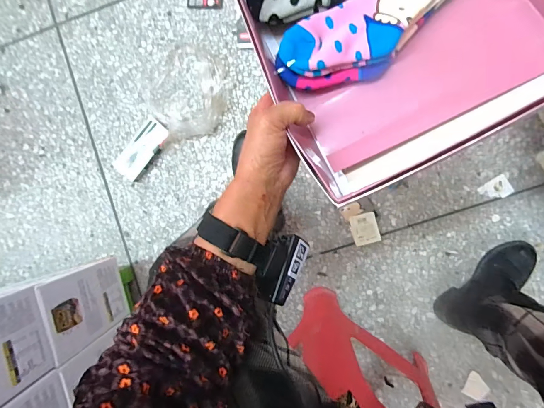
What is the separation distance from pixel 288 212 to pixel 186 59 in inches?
18.28

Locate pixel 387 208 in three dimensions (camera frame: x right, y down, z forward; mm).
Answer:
(284, 9, 813)

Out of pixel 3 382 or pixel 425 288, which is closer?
pixel 3 382

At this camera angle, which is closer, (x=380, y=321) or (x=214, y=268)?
(x=214, y=268)

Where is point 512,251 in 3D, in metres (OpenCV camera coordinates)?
(0.535, 0.104, 0.742)

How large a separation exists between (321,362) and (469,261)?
456 millimetres

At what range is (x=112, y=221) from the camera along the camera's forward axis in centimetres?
88.9

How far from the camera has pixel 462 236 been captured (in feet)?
2.62

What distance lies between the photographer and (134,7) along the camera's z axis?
828 mm

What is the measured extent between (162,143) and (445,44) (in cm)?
68.6

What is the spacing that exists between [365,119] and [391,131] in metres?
0.03

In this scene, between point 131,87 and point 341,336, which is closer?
point 341,336

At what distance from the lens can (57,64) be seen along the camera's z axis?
852 millimetres

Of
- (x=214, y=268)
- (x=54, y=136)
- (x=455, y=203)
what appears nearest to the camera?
(x=214, y=268)

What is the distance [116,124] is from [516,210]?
3.320 ft

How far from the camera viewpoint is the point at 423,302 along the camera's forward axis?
2.698 ft

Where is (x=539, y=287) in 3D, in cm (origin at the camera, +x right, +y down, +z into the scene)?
(63.1, 19.5, 79.3)

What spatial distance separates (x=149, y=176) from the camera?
0.86 meters

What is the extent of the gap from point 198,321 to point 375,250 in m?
0.62

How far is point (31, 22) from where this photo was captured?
0.84m

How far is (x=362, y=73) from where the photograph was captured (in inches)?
13.43

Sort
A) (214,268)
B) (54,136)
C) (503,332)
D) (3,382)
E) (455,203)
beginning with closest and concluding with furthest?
(214,268) → (3,382) → (503,332) → (455,203) → (54,136)

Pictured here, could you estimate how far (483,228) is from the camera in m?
0.80
